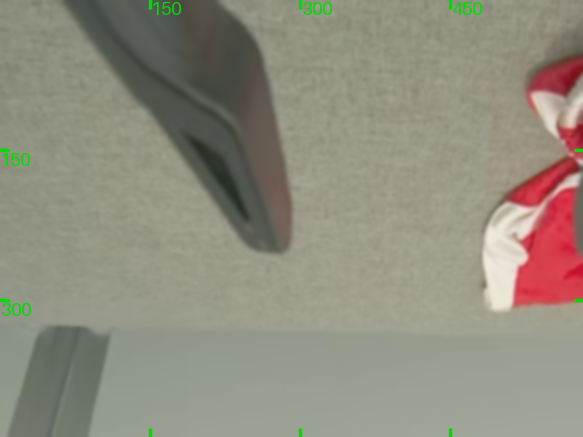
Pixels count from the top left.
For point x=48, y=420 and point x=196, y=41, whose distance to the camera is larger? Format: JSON {"answer": "point x=48, y=420"}
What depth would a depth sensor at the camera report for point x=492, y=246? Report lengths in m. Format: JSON {"answer_m": 0.345}
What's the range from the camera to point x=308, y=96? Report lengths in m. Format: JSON {"answer_m": 0.284}
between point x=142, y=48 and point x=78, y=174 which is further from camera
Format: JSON {"answer": "point x=78, y=174"}
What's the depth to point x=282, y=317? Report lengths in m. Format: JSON {"answer_m": 0.457}
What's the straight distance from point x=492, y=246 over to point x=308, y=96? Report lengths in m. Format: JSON {"answer_m": 0.126}
